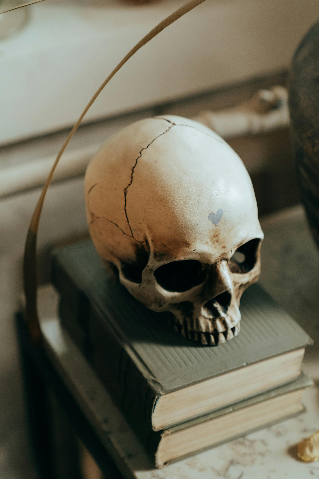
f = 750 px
Prompt: For the point at (218, 47) and the green hardcover book at (167, 356), which is farther from the camera?
Response: The point at (218, 47).

Prompt: Okay, how far behind the human skull at (176, 222) does the point at (41, 400) sit?
Response: About 29.9 centimeters.

Prompt: So how far away from us is the book spine at (105, 353) in this picture?
Response: About 66.6 centimeters.

Prompt: Range to the point at (126, 172)?
Response: About 59.4 centimeters.

Prompt: Checking: how far is the point at (212, 370) from my camera right now?
Response: About 61.0 centimeters.

